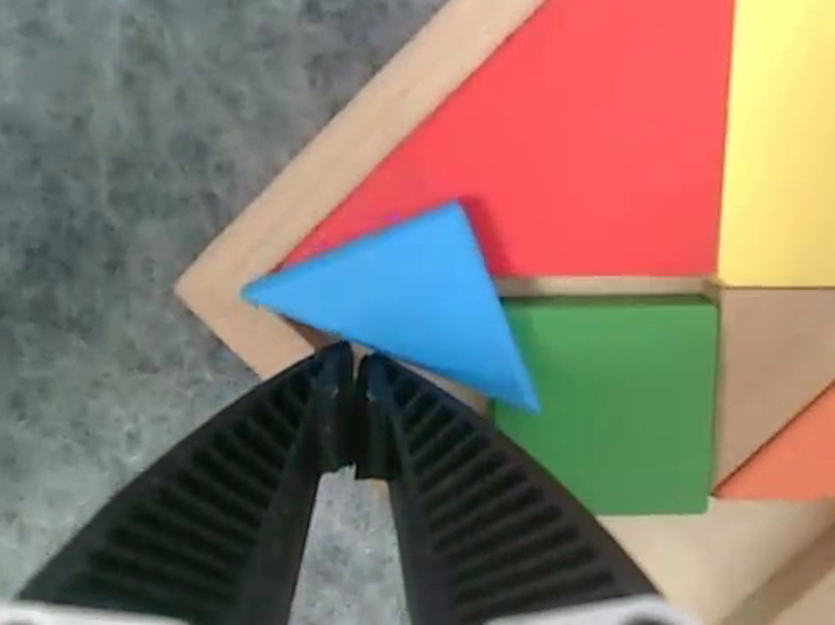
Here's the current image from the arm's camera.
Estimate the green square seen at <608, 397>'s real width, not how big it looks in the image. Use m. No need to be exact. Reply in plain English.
The real width of the green square seen at <608, 397> is roughly 0.04 m.
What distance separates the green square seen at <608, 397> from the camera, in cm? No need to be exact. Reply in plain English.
From where the picture was taken, the green square seen at <608, 397> is about 13 cm away.
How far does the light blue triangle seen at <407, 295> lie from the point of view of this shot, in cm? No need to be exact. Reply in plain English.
In camera coordinates, the light blue triangle seen at <407, 295> has a depth of 12 cm.
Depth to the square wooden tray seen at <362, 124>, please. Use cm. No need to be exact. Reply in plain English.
The z-distance from the camera to the square wooden tray seen at <362, 124> is 12 cm.
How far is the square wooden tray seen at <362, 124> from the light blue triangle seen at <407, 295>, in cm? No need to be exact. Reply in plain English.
The square wooden tray seen at <362, 124> and the light blue triangle seen at <407, 295> are 3 cm apart.
